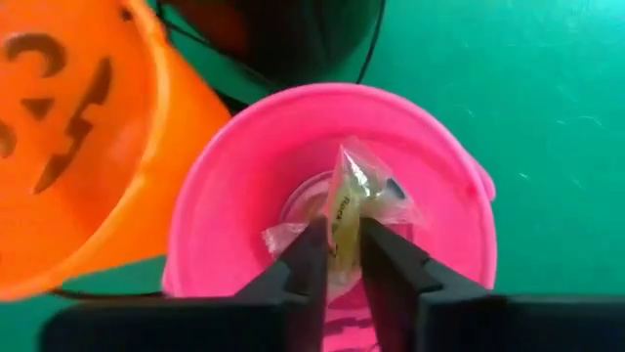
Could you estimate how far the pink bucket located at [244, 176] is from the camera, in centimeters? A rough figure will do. 19 centimeters
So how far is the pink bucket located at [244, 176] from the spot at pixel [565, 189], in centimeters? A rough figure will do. 23 centimeters
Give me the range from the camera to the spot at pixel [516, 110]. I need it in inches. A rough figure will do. 10 inches
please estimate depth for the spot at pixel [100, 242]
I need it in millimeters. 138 millimeters
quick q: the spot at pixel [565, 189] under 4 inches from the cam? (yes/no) no
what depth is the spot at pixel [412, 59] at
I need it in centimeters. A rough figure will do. 28 centimeters
